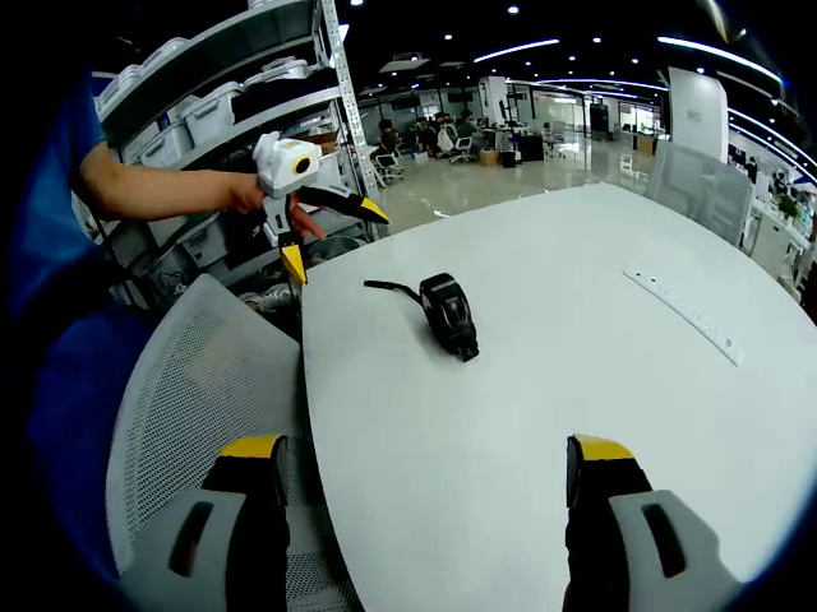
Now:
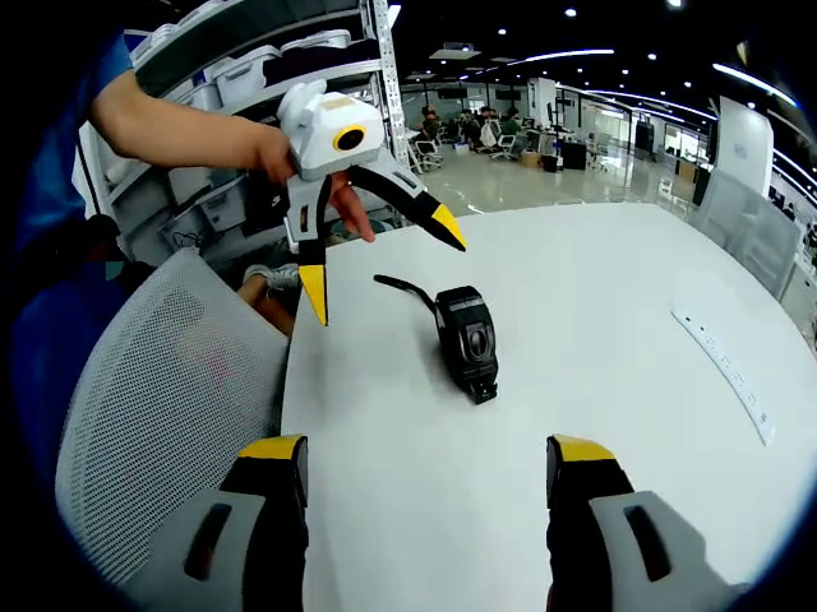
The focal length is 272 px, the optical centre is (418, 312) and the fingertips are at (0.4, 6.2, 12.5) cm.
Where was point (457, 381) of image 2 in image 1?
[446, 347]
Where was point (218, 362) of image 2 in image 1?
[247, 368]
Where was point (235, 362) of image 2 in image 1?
[260, 367]
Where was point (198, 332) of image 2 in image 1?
[224, 346]
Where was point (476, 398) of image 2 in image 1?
[463, 357]
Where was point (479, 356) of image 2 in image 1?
[459, 321]
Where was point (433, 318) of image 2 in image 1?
[419, 305]
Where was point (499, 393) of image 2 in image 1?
[481, 350]
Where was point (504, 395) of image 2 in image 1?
[487, 354]
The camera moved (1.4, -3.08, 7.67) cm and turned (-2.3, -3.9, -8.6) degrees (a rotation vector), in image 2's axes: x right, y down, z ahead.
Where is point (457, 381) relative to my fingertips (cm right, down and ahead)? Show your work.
Match in image 1: (446, 347)
Lens distortion: small
With the camera's turn undone = (446, 347) rotated by (2.3, 3.9, 8.6) degrees = (460, 341)
Disparity in y = 341 - 381 = -40 px
Pixels from centre = 341 - 312 = 29 px
Depth = (focal length * move down - pixels from centre * move ahead) / disparity = (272 * (-3.08) - 29 * 7.67) / (-40) = (-837.76 - 222.43) / (-40) = -1060.19 / (-40) = 26.5 cm
Right of the camera: about 3.9 cm
Down from the camera: about 7.0 cm
From the fingertips = (right, down, depth) - fingertips = (3.9, 7.0, 26.5) - (0.4, 6.2, 12.5) = (3.5, 0.8, 14.0) cm
Would closing now pinch that exact spot? no
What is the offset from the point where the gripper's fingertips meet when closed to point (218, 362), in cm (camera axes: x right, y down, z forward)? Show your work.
Match in image 1: (247, 368)
Lens distortion: too large to triangulate
Depth by eye: about 24.2 cm
Right of the camera: about -22.6 cm
Down from the camera: about 5.7 cm
From the fingertips = (right, down, depth) - fingertips = (-22.6, 5.7, 24.2) - (0.4, 6.2, 12.5) = (-23.0, -0.5, 11.7) cm
Would closing now pinch that exact spot? no
